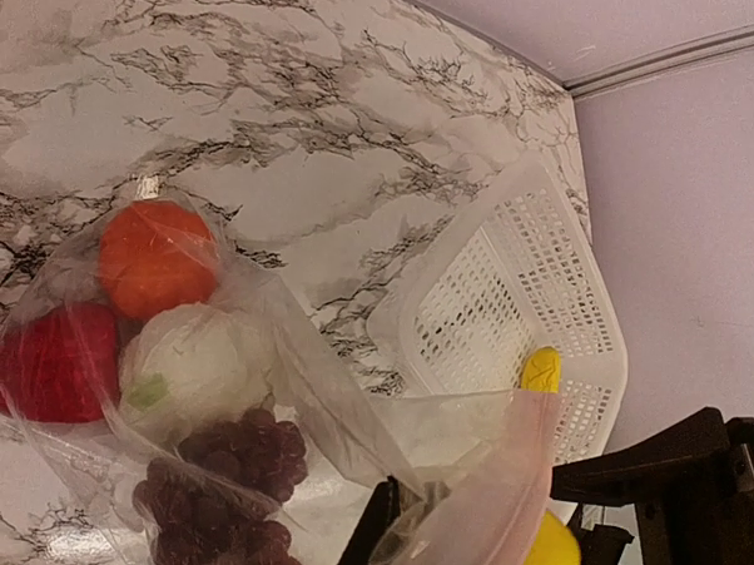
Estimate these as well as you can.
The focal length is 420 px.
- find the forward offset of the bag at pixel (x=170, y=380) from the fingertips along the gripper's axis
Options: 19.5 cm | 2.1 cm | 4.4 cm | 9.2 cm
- 9.2 cm
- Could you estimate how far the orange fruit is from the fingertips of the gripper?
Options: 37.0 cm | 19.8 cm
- 19.8 cm
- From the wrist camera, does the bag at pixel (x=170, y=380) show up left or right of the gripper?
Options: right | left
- left
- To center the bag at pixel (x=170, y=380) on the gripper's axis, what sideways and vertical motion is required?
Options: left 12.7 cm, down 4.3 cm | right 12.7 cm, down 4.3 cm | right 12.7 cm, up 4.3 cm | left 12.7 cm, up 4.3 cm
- left 12.7 cm, down 4.3 cm
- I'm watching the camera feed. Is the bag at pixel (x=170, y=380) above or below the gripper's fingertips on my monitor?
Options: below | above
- above
